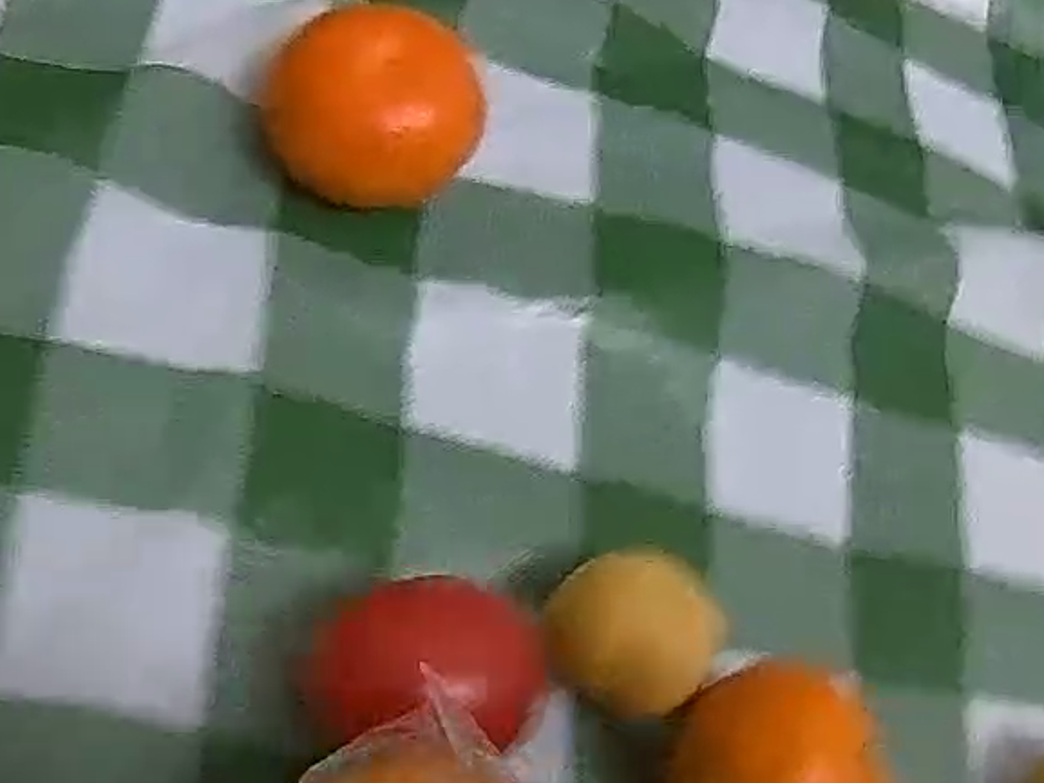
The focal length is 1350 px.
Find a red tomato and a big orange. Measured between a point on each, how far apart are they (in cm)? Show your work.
Red tomato: pixel (433, 624), depth ~ 19.2 cm
Big orange: pixel (371, 111), depth ~ 22.6 cm
Gap in the image plane ~ 8.7 cm
Depth gap = 22.6 - 19.2 = 3.4 cm
Total distance = sqrt(gap in the image plane**2 + depth gap**2) = sqrt(8.7**2 + 3.4**2) = 9.3 cm
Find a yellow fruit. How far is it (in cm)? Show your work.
Pixel: (634, 624)
Edges: (565, 581), (702, 679)
Size in the image = sqrt((702 - 565)**2 + (679 - 581)**2) = 168 px
Physical size ~ 2.7 cm
Depth = focal length * physical size / size in the image = 1350 * 2.7 / 168 = 21.7 cm
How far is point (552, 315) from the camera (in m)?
0.25
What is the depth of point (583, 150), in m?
0.27
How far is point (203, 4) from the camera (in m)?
0.25
